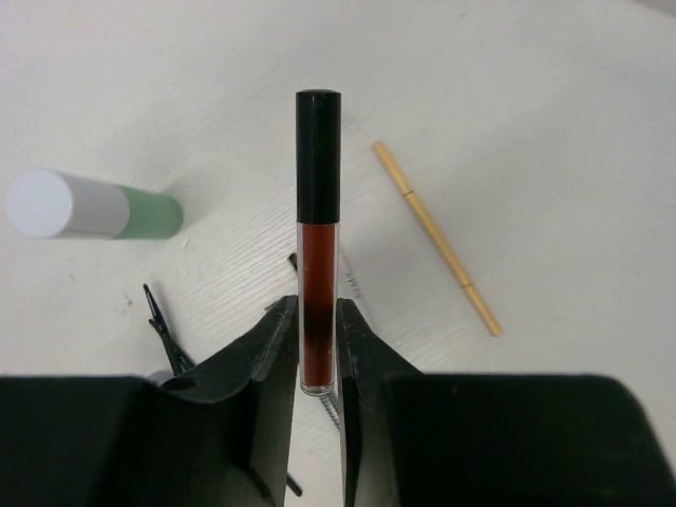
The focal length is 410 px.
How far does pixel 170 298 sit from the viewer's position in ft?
0.97

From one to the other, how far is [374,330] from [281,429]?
195 mm

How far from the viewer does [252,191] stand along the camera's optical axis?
11.51 inches

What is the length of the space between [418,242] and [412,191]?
0.116ft

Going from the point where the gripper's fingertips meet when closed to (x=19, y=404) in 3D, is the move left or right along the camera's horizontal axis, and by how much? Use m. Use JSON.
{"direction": "left", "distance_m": 0.020}

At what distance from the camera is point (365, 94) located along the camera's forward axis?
0.29 metres

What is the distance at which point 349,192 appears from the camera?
0.29 meters

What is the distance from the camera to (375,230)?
28.9 centimetres

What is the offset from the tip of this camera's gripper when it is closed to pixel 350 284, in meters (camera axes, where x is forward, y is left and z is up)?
(0.141, -0.017, 0.000)

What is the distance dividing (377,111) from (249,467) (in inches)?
10.44

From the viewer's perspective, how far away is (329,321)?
13.9cm

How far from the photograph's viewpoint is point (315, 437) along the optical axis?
0.966ft

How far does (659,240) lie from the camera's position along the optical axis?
28.1 cm

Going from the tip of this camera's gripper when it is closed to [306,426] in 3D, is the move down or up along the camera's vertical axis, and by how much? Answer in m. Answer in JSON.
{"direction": "down", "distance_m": 0.102}

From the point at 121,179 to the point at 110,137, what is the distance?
3.1 centimetres

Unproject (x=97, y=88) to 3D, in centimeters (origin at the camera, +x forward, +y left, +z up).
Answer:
(29.5, 17.1, 12.4)

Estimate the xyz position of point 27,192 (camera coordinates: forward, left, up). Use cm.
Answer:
(18.2, 13.7, 3.0)

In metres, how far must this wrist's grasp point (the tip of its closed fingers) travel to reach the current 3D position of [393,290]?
0.15

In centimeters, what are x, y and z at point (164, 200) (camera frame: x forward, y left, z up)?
(27.7, 11.4, 4.0)

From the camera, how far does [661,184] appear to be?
280 mm

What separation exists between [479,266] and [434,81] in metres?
0.13

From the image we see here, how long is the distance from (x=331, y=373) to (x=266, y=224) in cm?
16.6
